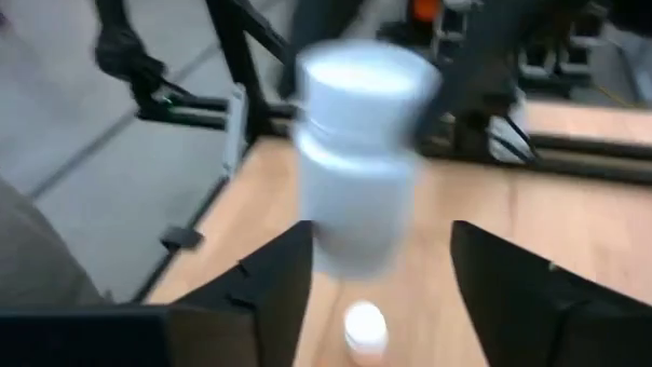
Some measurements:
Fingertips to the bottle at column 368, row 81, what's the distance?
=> Roughly 47mm.
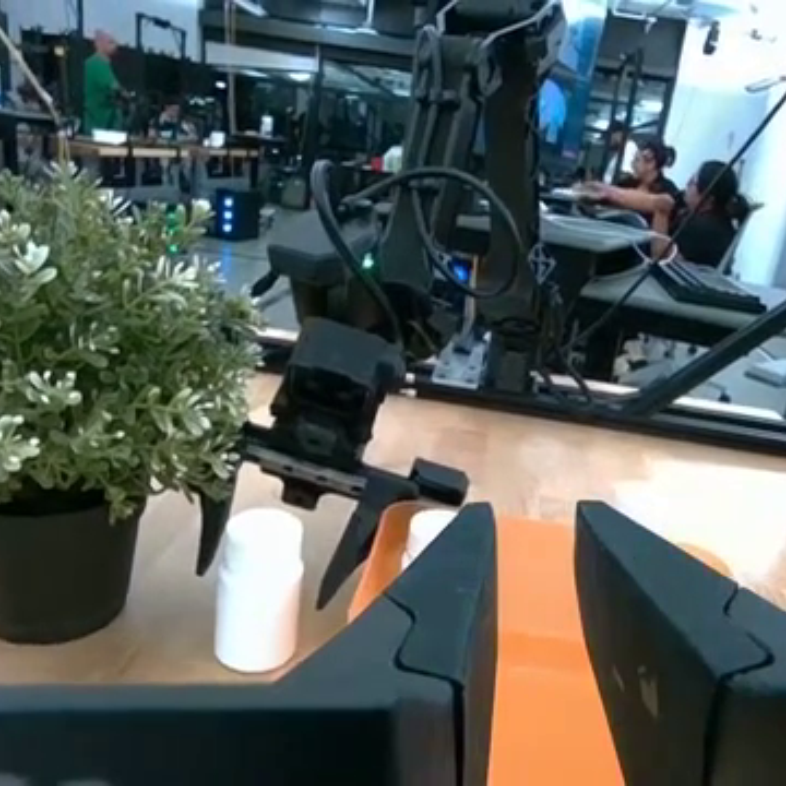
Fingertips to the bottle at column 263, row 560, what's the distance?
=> Roughly 235mm.
